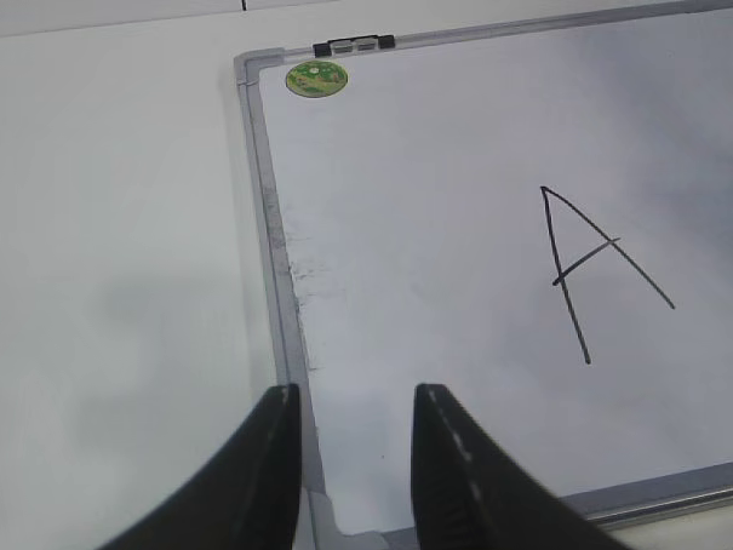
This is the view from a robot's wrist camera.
Prompt: how far ahead along the gripper direction is the board at (x=406, y=255)
Give it in mm. Reply in plain English.
Response: Roughly 274 mm ahead of the tips.

